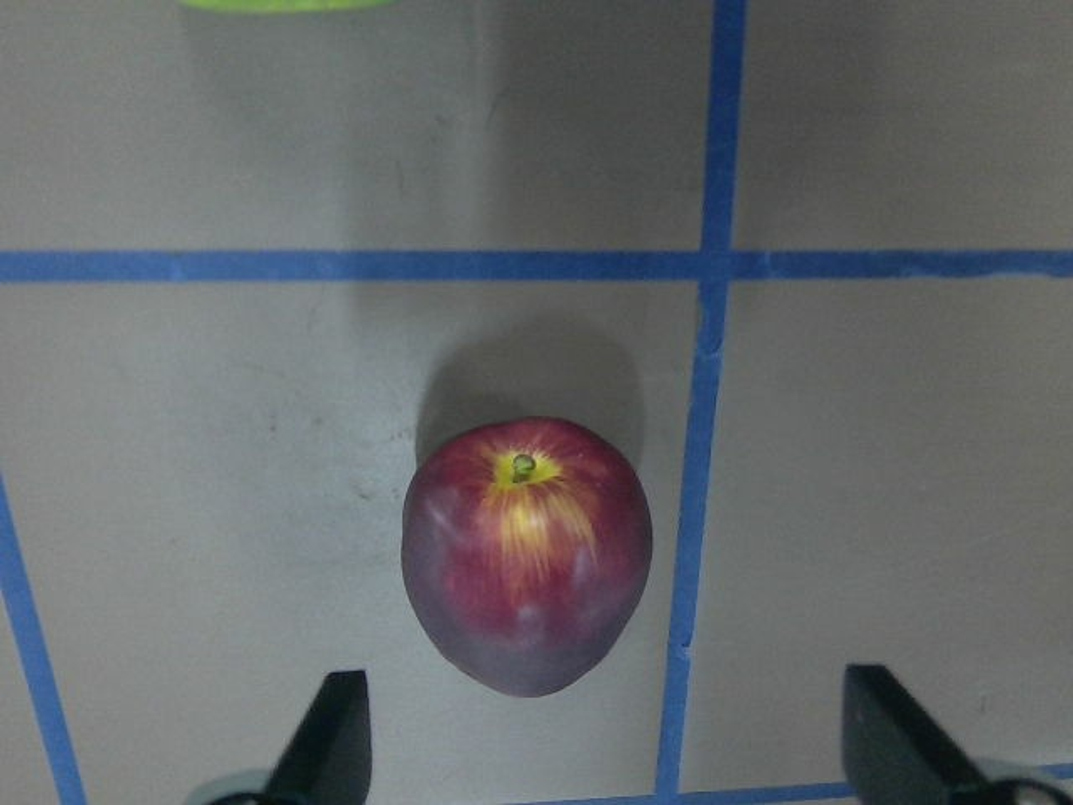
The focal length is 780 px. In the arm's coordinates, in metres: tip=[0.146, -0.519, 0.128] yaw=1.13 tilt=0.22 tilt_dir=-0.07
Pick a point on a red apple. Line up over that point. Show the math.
Red apple: at (527, 524)
Going straight down, the gripper lands at: (567, 539)
Error right in the picture ≈ -0.011 m
Error up in the picture ≈ 0.004 m
Picture right, in the arm's axes = (cos(yaw), sin(yaw)) = (cos(1.13), sin(1.13)) = (0.427, 0.904)
Picture up, in the arm's axes = (-sin(yaw), cos(yaw)) = (-0.904, 0.427)
Move = error right · picture right + error up · picture up = -0.011 · (0.427, 0.904) + 0.004 · (-0.904, 0.427) = (-0.008, -0.008) m
New position = tip + move = (0.146, -0.519) + (-0.008, -0.008) = (0.138, -0.527) m
Distance to move = √((-0.008)² + (-0.008)²) = 0.011 m
Lined up already (within 0.02 m)? 0.011 < 0.02, so yes
